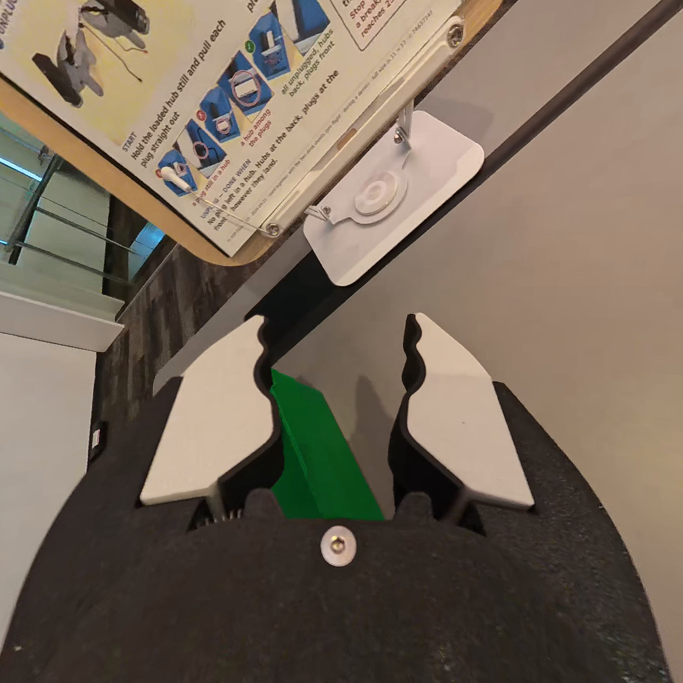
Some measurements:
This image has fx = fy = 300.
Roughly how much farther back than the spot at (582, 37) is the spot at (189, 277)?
The difference in camera distance, the spot at (189, 277) minus the spot at (582, 37), is 80.2 inches.

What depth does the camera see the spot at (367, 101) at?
The distance between the lens and the spot at (367, 101) is 8.9 inches.

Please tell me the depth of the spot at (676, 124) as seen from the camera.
The z-distance from the camera to the spot at (676, 124) is 9.2 inches.

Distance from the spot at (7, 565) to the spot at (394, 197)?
Straight-line distance, the spot at (394, 197) to the spot at (7, 565): 111.7 inches.

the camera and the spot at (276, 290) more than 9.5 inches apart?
Yes

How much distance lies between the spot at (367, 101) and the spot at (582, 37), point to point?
A string stretched from the spot at (367, 101) to the spot at (582, 37) would measure 10.4 inches.

